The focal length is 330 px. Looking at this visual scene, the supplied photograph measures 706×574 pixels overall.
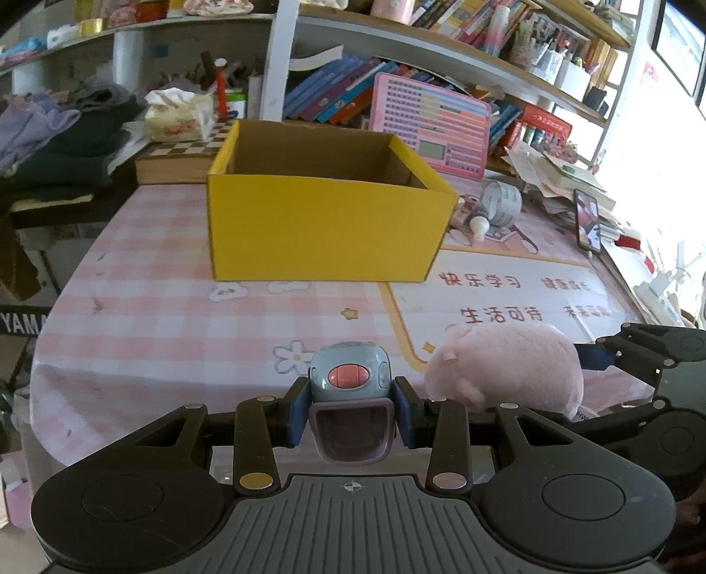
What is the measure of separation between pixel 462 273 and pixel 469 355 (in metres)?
0.273

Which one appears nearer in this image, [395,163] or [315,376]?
[315,376]

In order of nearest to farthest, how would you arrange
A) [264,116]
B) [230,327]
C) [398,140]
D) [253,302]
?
[230,327] → [253,302] → [398,140] → [264,116]

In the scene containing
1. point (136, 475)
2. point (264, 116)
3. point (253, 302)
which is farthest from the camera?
point (264, 116)

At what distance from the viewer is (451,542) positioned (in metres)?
0.043

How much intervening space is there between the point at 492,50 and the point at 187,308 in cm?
86.2

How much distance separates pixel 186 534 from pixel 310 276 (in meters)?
0.312

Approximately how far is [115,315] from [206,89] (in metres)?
0.676

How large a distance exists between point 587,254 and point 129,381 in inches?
33.15

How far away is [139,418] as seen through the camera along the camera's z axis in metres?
0.210

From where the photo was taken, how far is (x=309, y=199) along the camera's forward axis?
0.280 metres

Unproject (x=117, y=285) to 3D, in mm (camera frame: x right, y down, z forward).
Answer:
(-254, -21, 289)

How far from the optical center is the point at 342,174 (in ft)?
1.580

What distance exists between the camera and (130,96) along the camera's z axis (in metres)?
0.466

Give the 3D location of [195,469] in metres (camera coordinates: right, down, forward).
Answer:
(-0.035, 0.036, 0.060)

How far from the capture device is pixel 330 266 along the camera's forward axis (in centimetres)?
34.0

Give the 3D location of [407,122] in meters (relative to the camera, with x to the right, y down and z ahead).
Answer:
(0.123, -0.423, 0.677)

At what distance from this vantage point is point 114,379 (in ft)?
0.723

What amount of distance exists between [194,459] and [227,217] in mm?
248

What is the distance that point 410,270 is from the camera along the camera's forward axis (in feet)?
1.214

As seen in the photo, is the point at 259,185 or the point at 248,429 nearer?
the point at 248,429

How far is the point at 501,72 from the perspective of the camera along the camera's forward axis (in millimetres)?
646

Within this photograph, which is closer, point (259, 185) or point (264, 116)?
point (259, 185)
